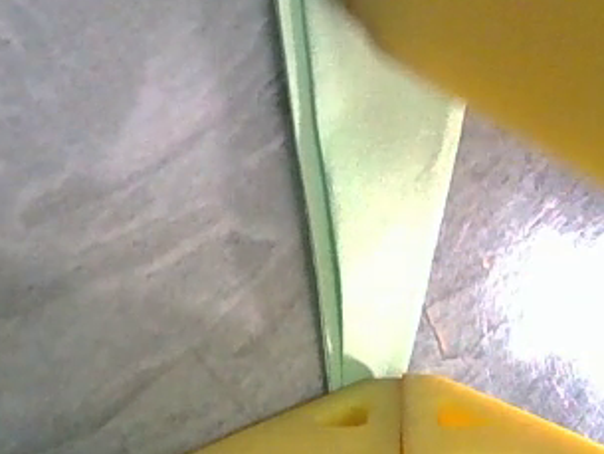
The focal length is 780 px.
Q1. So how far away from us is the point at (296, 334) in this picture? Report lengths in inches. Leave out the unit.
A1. 3

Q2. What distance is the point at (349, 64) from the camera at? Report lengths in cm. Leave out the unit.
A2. 7

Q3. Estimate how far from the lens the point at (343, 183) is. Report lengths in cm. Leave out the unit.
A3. 8

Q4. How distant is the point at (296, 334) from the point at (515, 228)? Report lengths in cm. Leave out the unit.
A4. 4

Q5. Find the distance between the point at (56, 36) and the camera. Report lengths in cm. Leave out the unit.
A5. 6

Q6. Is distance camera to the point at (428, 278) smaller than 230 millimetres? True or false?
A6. true

